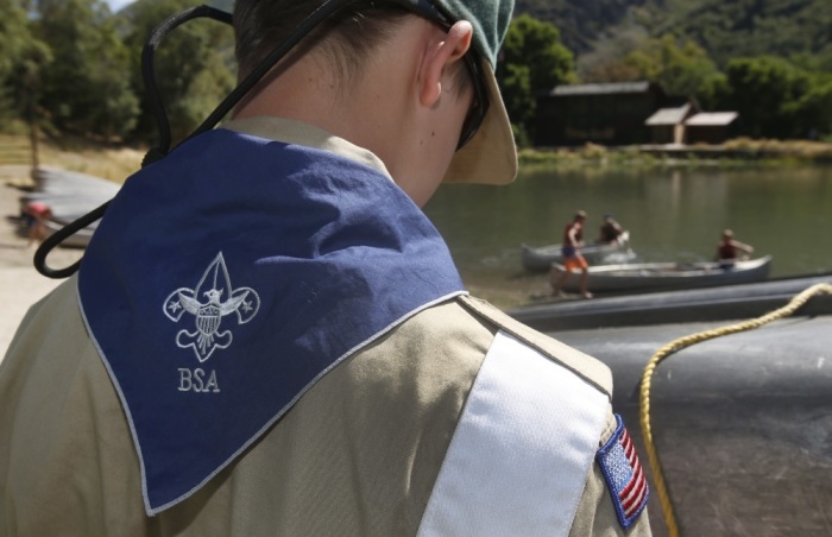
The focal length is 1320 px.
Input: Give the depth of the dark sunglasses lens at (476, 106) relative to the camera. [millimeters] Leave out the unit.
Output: 933
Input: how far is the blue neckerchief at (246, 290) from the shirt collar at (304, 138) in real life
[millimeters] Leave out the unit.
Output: 110
